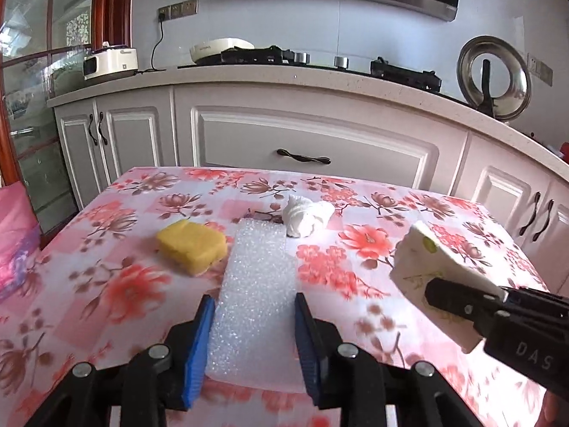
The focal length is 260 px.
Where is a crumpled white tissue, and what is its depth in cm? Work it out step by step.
Position in the image: (304, 215)
Endpoints: (302, 238), (310, 199)
Span in the image = √((310 − 302)² + (238 − 199)²) = 40 px
True span ≈ 4.7 cm
Depth = focal length × true span ÷ span in the image = 260 × 4.7 ÷ 40 = 30.6 cm
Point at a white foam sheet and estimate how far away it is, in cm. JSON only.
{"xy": [255, 294], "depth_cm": 11.5}
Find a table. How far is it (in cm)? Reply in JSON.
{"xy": [41, 298], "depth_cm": 21.8}
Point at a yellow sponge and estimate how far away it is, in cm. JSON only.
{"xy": [191, 247], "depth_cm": 25.0}
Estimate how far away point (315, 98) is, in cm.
49.8
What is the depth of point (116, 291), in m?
0.239
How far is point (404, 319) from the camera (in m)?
0.215
